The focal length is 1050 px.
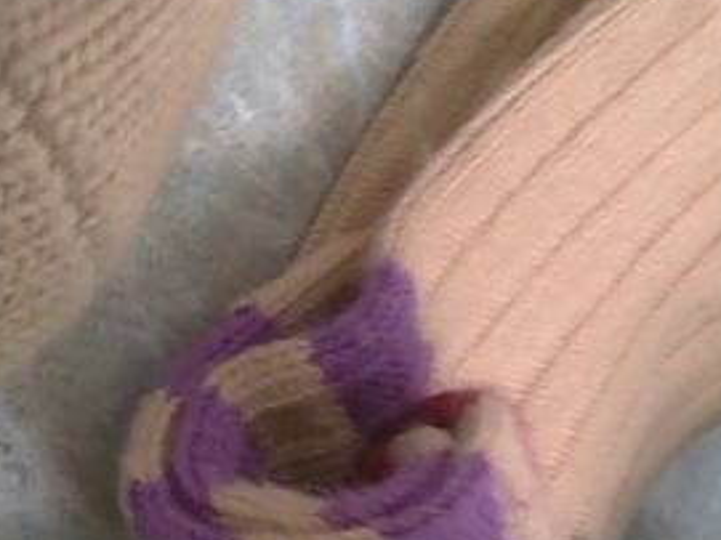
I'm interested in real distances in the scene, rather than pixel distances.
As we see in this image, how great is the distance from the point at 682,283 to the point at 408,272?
0.052m

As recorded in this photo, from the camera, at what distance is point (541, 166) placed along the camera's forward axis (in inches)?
4.33

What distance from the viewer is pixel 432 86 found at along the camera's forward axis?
0.111 metres

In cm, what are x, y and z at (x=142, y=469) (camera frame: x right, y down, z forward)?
(-1.7, 1.6, 8.2)

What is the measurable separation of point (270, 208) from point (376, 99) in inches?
0.69

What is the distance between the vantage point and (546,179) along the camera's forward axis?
0.111 m

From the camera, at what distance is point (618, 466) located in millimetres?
139

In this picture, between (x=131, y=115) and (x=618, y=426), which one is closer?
(x=131, y=115)

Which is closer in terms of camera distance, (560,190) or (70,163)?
(70,163)

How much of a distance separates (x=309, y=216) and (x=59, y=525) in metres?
0.038

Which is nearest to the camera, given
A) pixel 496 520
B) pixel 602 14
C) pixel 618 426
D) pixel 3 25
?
pixel 3 25

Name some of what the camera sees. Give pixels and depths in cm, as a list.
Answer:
- beige sock (658, 200): 12.5 cm

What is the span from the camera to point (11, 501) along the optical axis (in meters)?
0.083

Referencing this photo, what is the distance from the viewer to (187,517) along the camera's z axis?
8.0 centimetres

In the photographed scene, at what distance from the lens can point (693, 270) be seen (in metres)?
0.136

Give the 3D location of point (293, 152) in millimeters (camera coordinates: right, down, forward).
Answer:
(-6, -11, 101)

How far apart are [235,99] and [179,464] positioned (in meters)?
0.033

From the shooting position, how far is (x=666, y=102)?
4.74 inches
